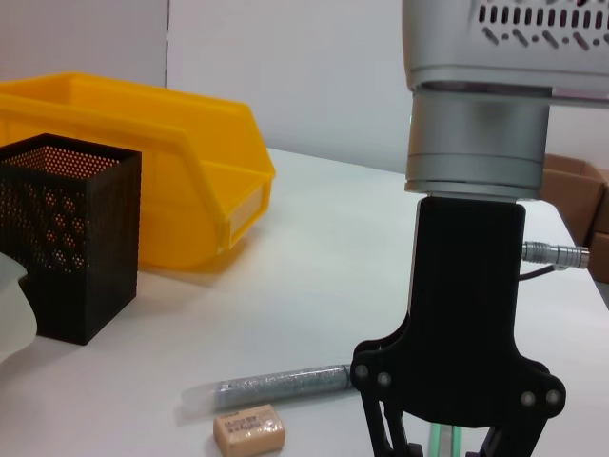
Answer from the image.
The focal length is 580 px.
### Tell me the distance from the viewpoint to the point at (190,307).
About 0.428 metres from the camera.

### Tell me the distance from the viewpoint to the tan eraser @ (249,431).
About 0.299 metres from the camera.

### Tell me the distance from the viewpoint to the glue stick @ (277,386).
About 0.336 metres from the camera.

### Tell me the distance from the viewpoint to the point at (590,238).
About 2.386 metres from the camera.

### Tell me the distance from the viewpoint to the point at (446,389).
About 0.221 metres from the camera.

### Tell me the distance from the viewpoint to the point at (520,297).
About 0.521 metres from the camera.

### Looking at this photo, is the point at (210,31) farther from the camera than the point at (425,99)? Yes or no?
Yes

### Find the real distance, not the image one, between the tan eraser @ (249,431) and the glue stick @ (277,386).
Roughly 0.041 metres in a straight line.

